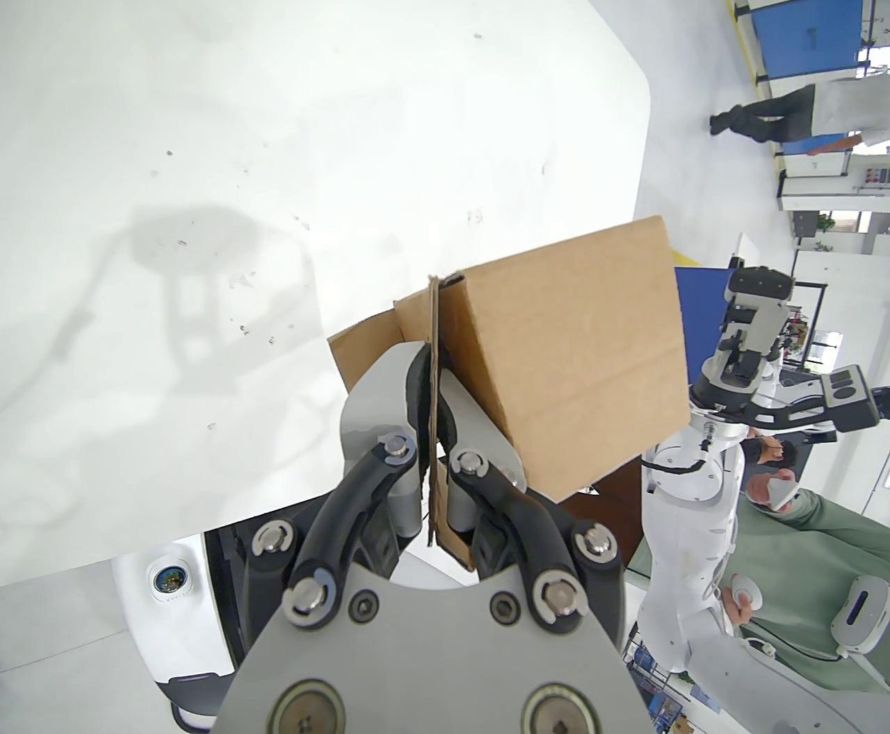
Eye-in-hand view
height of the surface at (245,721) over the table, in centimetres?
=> 23.5
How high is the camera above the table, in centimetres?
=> 27.2
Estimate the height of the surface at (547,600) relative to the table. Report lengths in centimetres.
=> 25.3
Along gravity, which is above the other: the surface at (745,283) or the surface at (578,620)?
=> surface at (578,620)
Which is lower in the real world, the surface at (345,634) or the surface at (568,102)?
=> surface at (568,102)
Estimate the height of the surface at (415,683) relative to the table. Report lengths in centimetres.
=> 24.7
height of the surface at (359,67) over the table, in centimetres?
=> 0.0
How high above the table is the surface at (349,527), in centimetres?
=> 21.6
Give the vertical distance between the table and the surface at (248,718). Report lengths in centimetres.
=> 23.5
